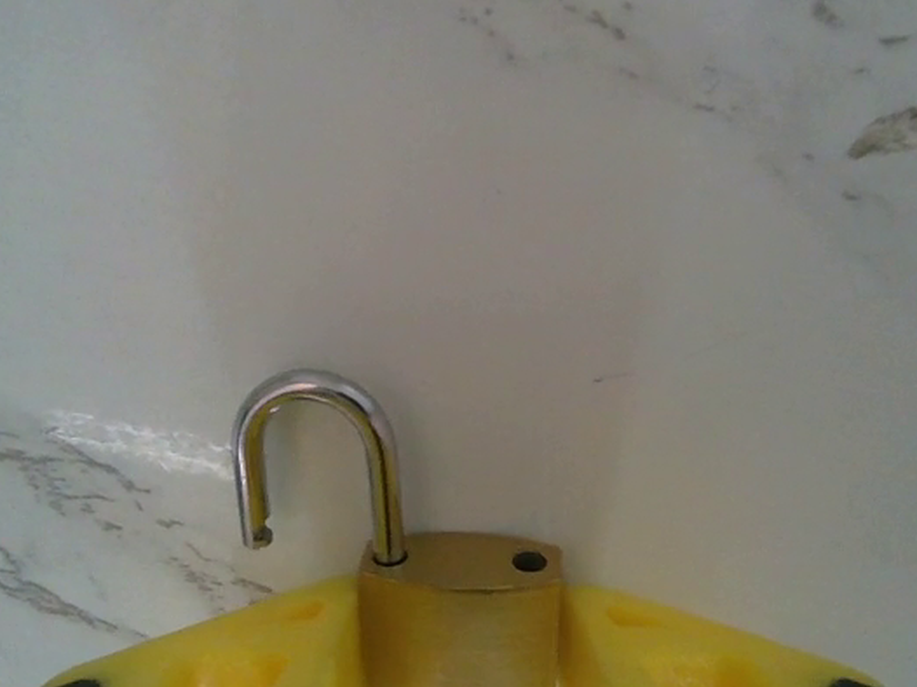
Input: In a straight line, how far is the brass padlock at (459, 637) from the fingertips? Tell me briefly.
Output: 0.011 m.
